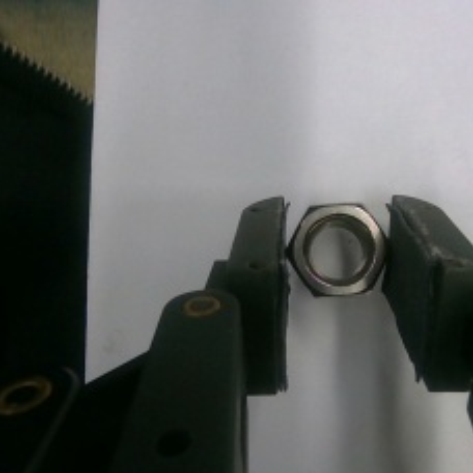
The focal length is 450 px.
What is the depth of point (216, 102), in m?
0.122
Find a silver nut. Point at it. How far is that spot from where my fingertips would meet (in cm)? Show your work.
Where the fingertips would meet: pixel (341, 283), depth ≈ 11.2 cm
Silver nut: pixel (345, 216), depth ≈ 9.6 cm
Forward = object depth - fingertip depth = 9.6 - 11.2 = -1.6 cm
Right of the fingertips ≈ 0.0 cm
Down from the fingertips ≈ -1.5 cm
Straight-line distance = √(forward² + right² + down²) = √((-1.6)² + 0.0² + (-1.5)²) = 2.2 cm
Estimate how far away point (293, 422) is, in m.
0.112
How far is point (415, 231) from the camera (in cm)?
8.6
